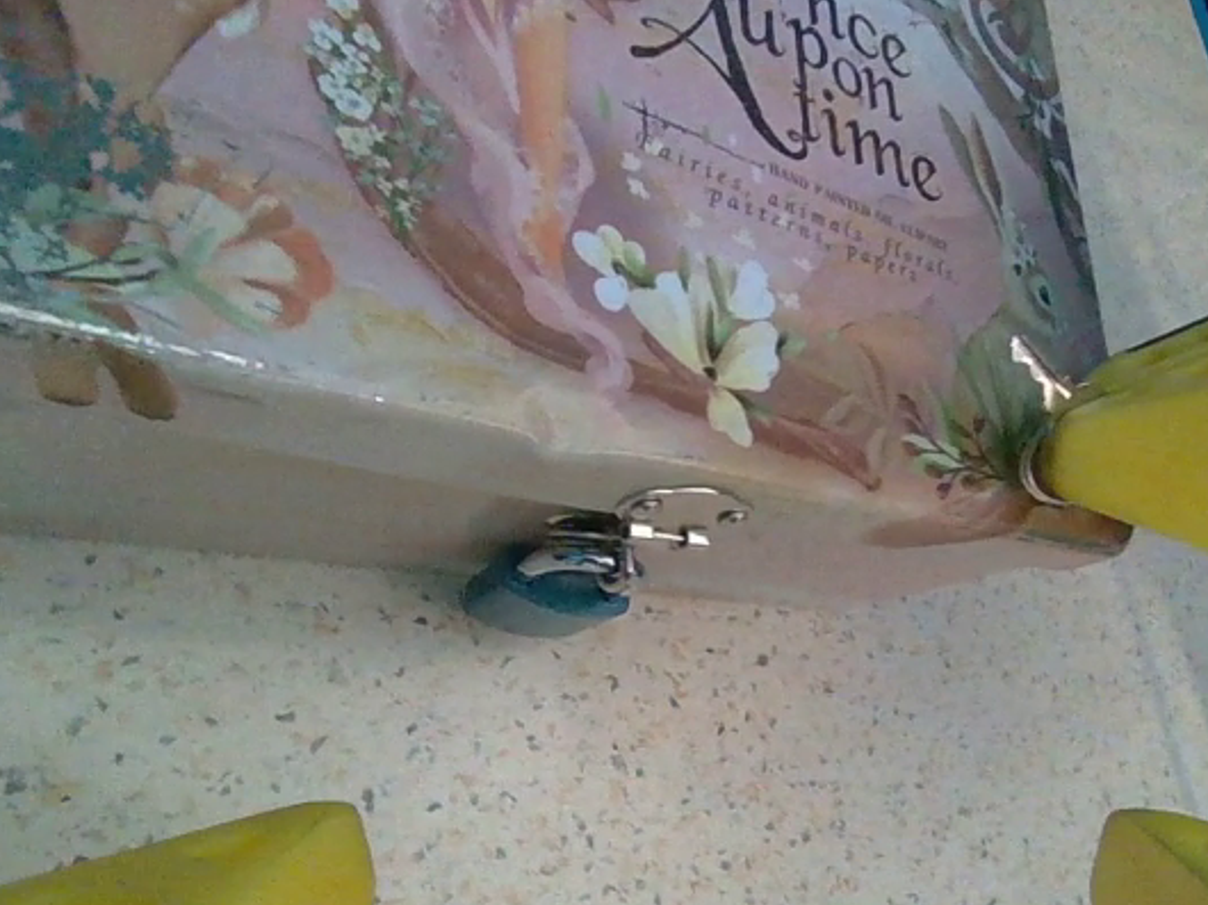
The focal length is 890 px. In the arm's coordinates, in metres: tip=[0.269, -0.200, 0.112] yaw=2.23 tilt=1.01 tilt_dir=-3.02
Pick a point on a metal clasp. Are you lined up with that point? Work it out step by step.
Metal clasp: at (668, 514)
Where the gripper would land if lowered straight down: (395, 846)
Error right in the picture ~ 0.009 m
Error up in the picture ~ 0.047 m
Picture right, in the arm's axes = (cos(yaw), sin(yaw)) = (cos(2.23), sin(2.23)) = (-0.612, 0.790)
Picture up, in the arm's axes = (-sin(yaw), cos(yaw)) = (-0.790, -0.612)
Move = error right * picture right + error up * picture up = 0.009 * (-0.612, 0.790) + 0.047 * (-0.790, -0.612) = (-0.043, -0.022) m
New position = tip + move = (0.269, -0.200) + (-0.043, -0.022) = (0.226, -0.222) m
Length of the move = sqrt((-0.043)**2 + (-0.022)**2) = 0.048 m
Lined up (within 0.02 m)? 0.048 >= 0.02, so no
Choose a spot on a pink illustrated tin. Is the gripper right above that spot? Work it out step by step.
Pink illustrated tin: at (671, 167)
Where the gripper would land if lowered straight down: (395, 846)
Error right in the picture ~ -0.002 m
Error up in the picture ~ 0.099 m
Picture right, in the arm's axes = (cos(yaw), sin(yaw)) = (cos(2.23), sin(2.23)) = (-0.612, 0.790)
Picture up, in the arm's axes = (-sin(yaw), cos(yaw)) = (-0.790, -0.612)
Move = error right * picture right + error up * picture up = -0.002 * (-0.612, 0.790) + 0.099 * (-0.790, -0.612) = (-0.077, -0.062) m
New position = tip + move = (0.269, -0.200) + (-0.077, -0.062) = (0.192, -0.262) m
Length of the move = sqrt((-0.077)**2 + (-0.062)**2) = 0.099 m
Lined up (within 0.02 m)? 0.099 >= 0.02, so no
